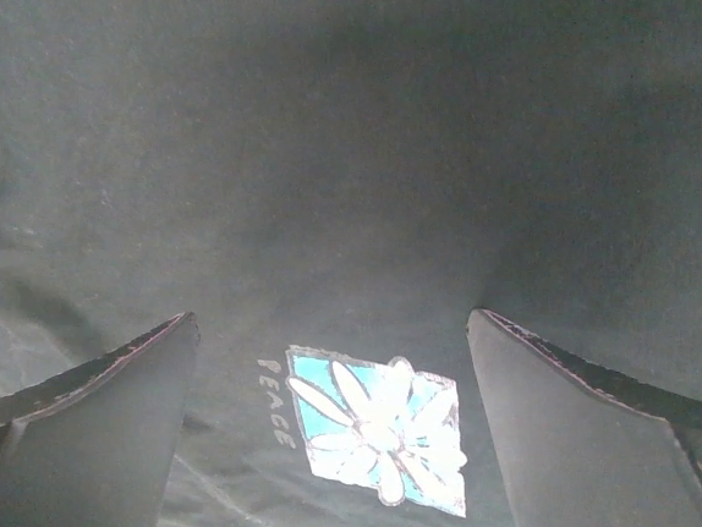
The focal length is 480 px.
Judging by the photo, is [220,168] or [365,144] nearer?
[365,144]

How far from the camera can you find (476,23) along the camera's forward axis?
115 mm

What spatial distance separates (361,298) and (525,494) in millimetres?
79

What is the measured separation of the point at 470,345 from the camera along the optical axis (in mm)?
156

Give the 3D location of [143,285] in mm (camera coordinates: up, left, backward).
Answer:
(-10, 93, -210)

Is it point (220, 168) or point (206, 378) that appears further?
point (206, 378)

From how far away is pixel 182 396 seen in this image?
0.133m

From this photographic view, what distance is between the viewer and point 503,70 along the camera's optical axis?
11.7 centimetres

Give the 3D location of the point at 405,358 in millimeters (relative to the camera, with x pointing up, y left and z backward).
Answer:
(-34, -19, -171)

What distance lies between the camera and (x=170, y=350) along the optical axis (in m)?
0.122

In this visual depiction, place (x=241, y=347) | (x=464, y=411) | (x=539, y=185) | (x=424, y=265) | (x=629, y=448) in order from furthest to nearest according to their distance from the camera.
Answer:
(x=241, y=347)
(x=464, y=411)
(x=424, y=265)
(x=539, y=185)
(x=629, y=448)

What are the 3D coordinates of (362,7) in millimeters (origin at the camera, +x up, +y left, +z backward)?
(66, -3, -123)

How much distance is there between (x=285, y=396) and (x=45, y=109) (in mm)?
152

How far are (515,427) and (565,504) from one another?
0.025 meters

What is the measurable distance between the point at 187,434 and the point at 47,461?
0.652ft

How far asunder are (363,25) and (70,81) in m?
0.117

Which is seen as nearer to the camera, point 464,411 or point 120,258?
point 464,411

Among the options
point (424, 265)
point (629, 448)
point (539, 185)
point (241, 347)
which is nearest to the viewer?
point (629, 448)

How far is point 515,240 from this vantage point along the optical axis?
13.5 cm

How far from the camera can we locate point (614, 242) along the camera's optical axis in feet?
0.410

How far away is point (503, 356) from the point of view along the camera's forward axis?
122 millimetres

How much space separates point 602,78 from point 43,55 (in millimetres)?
184

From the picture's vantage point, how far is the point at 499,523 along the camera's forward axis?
7.56 inches
